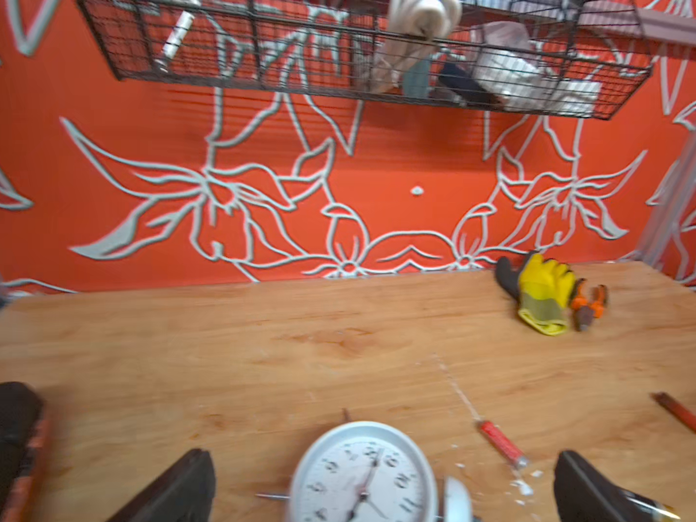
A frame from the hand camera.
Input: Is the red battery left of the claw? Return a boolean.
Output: False
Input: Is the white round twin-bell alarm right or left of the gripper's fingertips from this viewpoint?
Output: Left
